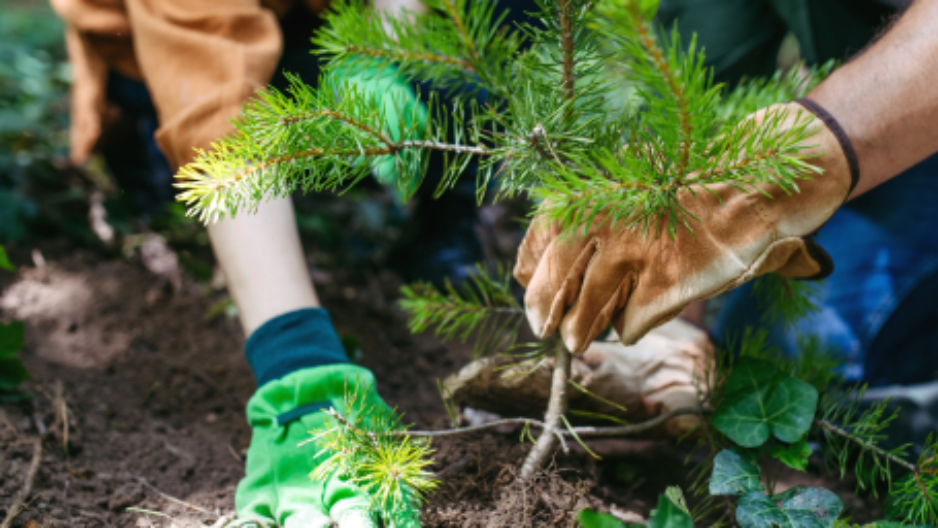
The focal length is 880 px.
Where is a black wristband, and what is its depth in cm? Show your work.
Location: (838, 137)
Opposite edges: (802, 97), (860, 180)
Apparent span = sqrt((860 - 802)**2 + (180 - 97)**2) = 101 px
True span ~ 5.5 cm
Depth = focal length * true span / apparent span = 880 * 5.5 / 101 = 47.9 cm
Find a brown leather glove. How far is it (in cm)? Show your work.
Location: (683, 256)
Opposite edges: (526, 314), (856, 178)
Apparent span = sqrt((856 - 526)**2 + (314 - 178)**2) = 357 px
True span ~ 19.5 cm
Depth = focal length * true span / apparent span = 880 * 19.5 / 357 = 48.1 cm
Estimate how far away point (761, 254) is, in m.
0.474
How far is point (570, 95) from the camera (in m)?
0.484
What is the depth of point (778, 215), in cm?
47.9
